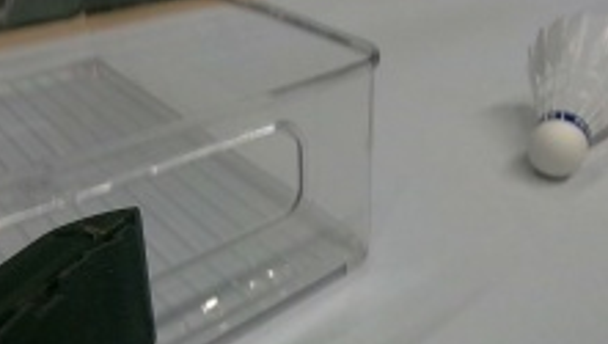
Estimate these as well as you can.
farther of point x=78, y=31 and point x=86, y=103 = point x=78, y=31
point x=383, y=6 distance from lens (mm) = 482
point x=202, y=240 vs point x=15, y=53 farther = point x=15, y=53
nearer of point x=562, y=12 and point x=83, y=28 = point x=83, y=28
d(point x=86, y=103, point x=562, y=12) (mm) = 359
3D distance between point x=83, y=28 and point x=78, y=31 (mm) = 8
